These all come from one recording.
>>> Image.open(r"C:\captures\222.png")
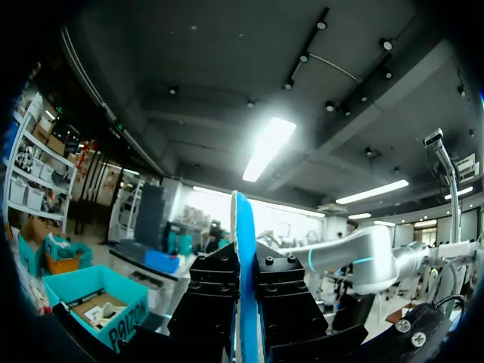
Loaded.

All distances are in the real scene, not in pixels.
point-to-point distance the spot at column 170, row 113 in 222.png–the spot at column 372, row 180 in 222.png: 4.3 m
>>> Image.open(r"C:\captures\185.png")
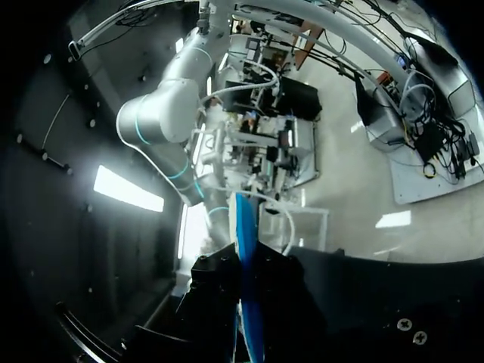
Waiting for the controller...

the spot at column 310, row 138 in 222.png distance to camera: 2.6 m
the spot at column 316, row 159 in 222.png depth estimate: 2.6 m
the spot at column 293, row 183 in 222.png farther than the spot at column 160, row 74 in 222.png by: 2.6 m
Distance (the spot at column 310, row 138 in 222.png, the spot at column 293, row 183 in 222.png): 1.9 m
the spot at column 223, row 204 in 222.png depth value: 4.7 m
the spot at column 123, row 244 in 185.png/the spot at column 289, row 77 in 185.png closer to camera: the spot at column 123, row 244 in 185.png
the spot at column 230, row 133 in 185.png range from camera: 1.9 m
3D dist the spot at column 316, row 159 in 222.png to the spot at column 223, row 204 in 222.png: 3.0 m
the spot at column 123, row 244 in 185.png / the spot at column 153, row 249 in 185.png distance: 1.5 m
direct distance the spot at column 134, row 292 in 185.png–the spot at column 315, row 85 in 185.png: 5.5 m
